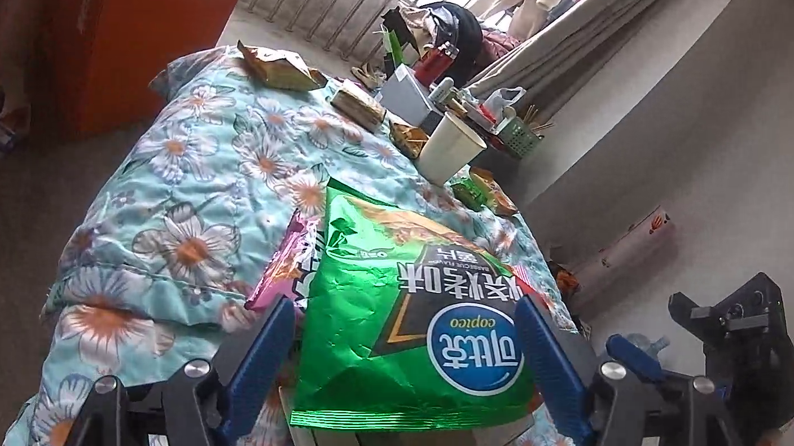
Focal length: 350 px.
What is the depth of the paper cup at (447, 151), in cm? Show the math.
Physical size ≈ 6.0 cm
Edge pixels: (429, 137), (464, 166)
Size in the image = √((464 − 429)² + (166 − 137)²) = 45 px
Depth = focal length × physical size / size in the image = 350 × 6.0 / 45 = 46.7 cm
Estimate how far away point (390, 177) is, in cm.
39.4
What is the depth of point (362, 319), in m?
0.174
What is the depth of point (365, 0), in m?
1.919
